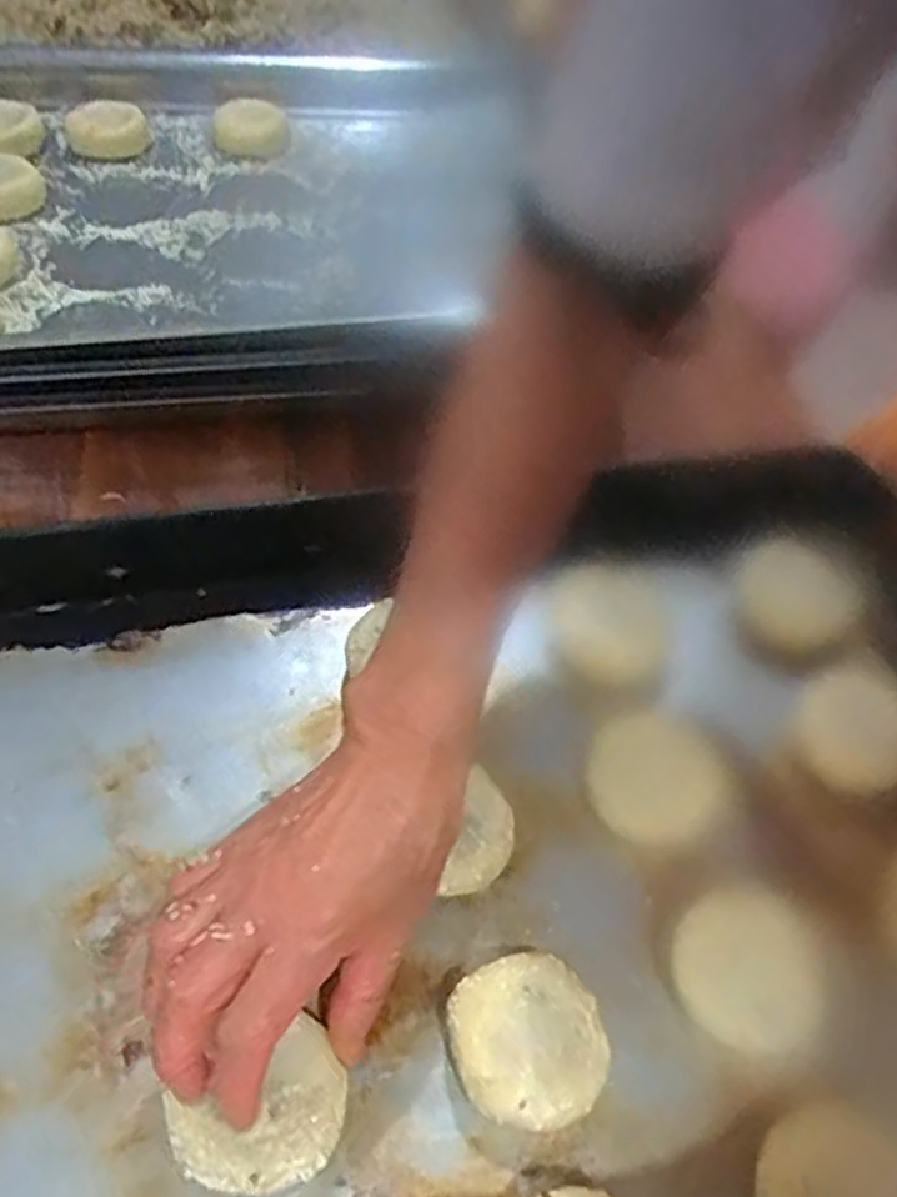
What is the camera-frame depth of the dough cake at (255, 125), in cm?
76.7
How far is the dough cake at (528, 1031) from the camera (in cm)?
35.0
